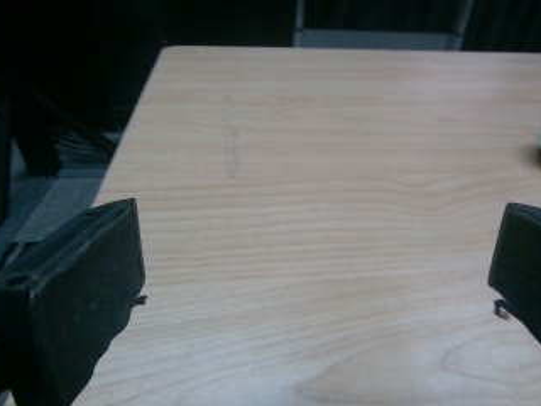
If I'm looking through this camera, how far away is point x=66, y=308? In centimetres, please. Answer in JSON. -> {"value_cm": 6}
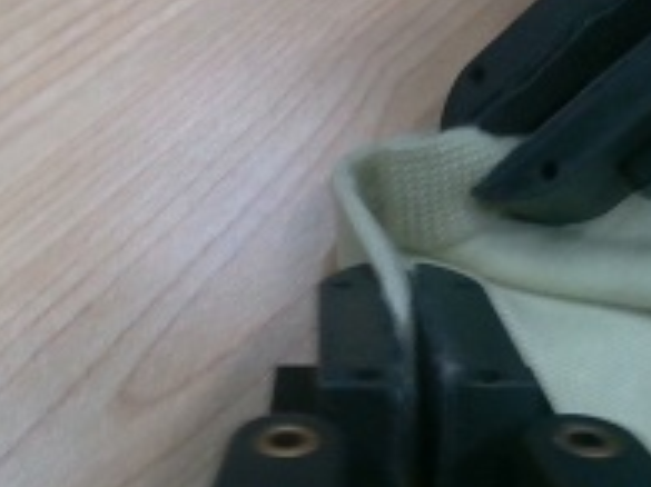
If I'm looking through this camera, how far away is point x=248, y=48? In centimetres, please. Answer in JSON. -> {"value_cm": 15}
